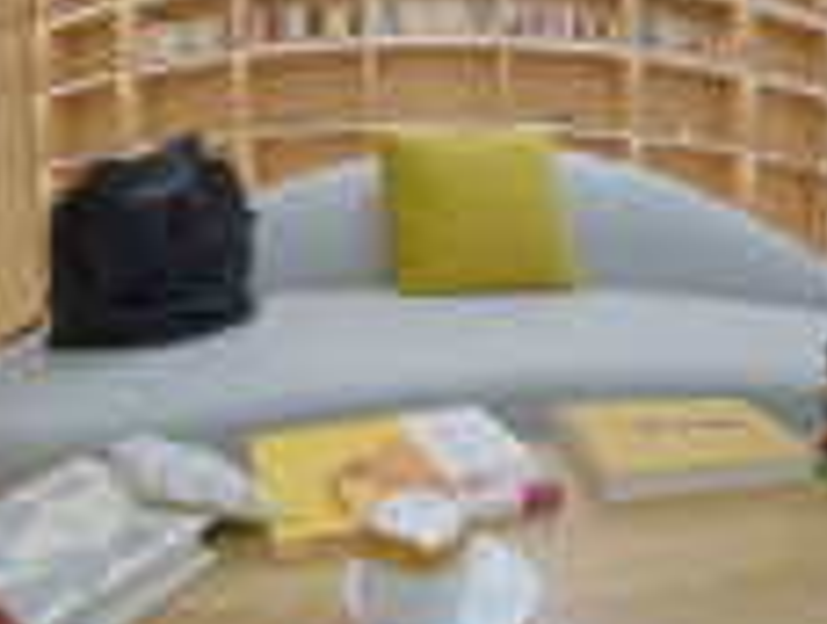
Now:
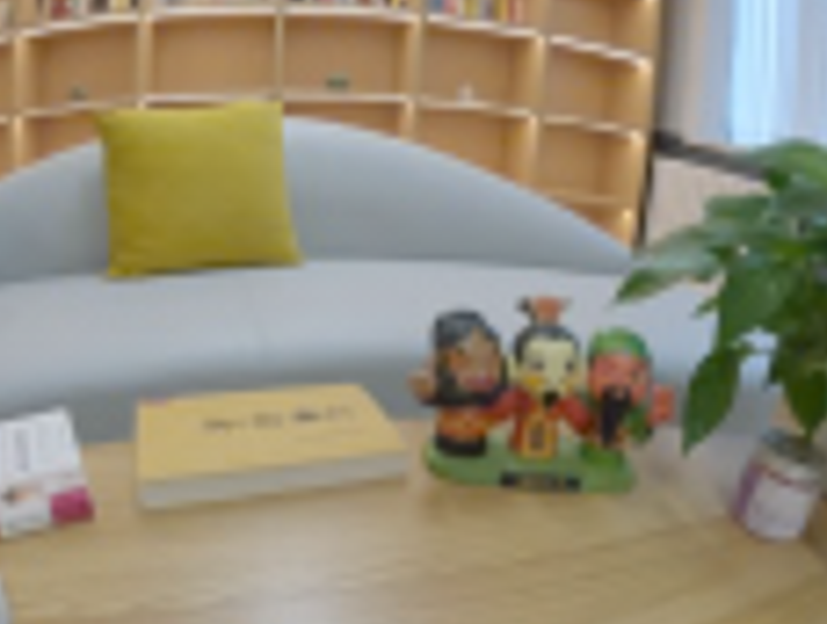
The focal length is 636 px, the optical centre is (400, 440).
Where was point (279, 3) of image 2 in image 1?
[502, 35]
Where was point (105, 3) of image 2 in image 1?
[322, 29]
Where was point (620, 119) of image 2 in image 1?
[823, 158]
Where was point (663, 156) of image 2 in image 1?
out of view
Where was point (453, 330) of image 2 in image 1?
out of view
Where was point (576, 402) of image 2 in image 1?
out of view
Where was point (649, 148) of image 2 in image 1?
out of view
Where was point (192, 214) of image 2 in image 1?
[479, 236]
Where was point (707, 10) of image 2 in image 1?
out of view
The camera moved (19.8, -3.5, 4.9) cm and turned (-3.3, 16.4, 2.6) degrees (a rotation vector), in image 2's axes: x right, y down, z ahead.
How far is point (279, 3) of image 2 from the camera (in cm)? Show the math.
Match in image 1: (502, 35)
Lens distortion: too large to triangulate
Estimated depth ≈ 208.8 cm
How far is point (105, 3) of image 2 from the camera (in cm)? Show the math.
Match in image 1: (322, 29)
Lens distortion: too large to triangulate
Estimated depth ≈ 198.6 cm
